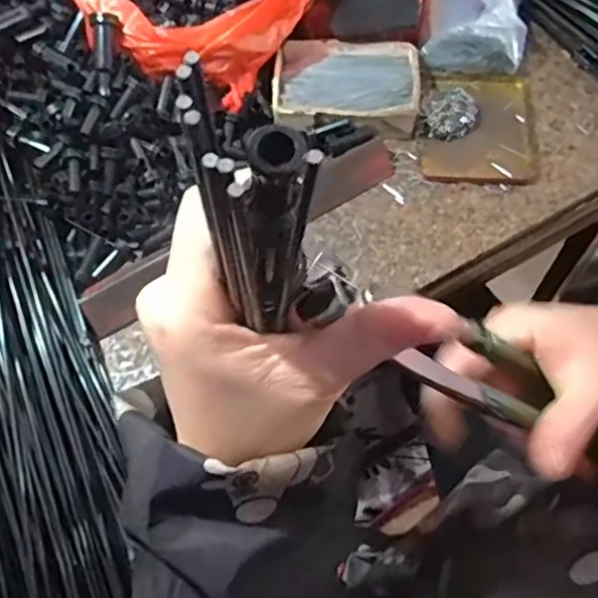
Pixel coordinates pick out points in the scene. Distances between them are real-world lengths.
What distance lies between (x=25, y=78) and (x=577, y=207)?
0.492 m

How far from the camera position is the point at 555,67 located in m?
0.598

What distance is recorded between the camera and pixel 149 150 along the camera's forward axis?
53.5 cm

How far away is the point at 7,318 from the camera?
17.36 inches

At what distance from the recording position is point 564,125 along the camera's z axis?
0.565 metres

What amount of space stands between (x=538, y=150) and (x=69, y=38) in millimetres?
427

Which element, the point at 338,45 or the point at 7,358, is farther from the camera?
the point at 338,45

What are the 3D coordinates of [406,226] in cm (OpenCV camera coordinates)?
(9.1, -6.2, 52.9)

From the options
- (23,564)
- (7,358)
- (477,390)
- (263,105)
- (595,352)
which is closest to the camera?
(477,390)

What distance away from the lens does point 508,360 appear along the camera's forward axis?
0.936ft

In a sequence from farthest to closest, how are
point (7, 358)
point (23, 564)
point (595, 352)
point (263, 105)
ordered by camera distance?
1. point (263, 105)
2. point (7, 358)
3. point (23, 564)
4. point (595, 352)

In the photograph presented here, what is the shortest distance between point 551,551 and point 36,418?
1.079ft

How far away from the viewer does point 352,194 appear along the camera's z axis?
54.7cm

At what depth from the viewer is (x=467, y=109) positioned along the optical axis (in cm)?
56.1

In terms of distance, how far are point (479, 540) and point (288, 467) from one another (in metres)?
0.186

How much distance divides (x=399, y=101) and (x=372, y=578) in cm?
39.7

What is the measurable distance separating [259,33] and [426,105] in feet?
0.536

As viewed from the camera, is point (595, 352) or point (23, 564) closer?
point (595, 352)

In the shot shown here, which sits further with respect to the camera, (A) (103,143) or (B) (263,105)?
(B) (263,105)

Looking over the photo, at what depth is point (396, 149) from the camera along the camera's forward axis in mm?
567

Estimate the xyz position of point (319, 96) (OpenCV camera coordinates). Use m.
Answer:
(0.019, -0.185, 0.568)

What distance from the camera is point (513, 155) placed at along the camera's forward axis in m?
0.552

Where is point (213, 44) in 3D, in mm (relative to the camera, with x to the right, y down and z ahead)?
(-72, -214, 524)
